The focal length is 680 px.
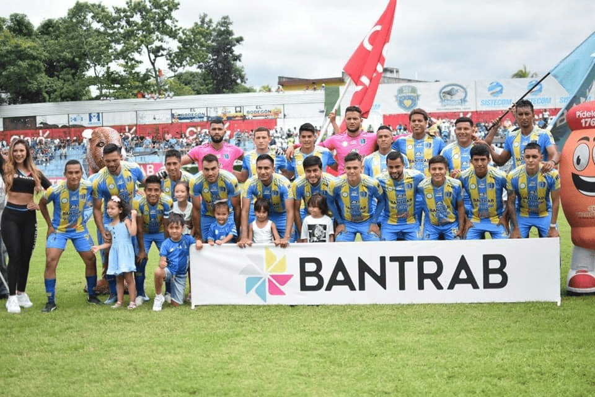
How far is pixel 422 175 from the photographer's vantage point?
26.3 ft

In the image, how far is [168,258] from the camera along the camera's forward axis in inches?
306

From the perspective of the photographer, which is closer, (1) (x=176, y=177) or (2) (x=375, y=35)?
(1) (x=176, y=177)

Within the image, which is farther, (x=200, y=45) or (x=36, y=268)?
(x=200, y=45)

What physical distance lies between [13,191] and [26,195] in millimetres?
153

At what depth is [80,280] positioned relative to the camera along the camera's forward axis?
1026cm

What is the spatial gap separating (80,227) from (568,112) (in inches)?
236

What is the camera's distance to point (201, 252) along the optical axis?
25.2 feet

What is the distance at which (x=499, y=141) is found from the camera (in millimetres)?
30484

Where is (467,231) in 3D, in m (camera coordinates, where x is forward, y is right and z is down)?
(7.98, 1.99, 0.39)

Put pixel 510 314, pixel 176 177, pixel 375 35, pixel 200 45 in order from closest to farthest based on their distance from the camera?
pixel 510 314, pixel 176 177, pixel 375 35, pixel 200 45

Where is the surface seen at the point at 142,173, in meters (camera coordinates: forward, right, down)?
(8.45, -1.93, -0.30)

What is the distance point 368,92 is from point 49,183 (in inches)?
214

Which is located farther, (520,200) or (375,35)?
(375,35)

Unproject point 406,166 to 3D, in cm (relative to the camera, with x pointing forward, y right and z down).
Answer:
(869, 139, -41)

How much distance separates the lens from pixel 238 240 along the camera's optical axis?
8.25 m

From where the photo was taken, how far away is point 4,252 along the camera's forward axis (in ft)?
30.0

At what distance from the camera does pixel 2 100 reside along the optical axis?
166 feet

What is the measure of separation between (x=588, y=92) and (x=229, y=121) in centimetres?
3391

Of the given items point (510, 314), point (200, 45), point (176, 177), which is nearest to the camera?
point (510, 314)

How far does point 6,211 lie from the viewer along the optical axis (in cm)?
800

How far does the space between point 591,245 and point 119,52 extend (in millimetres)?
44234

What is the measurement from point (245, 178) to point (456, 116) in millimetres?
30358
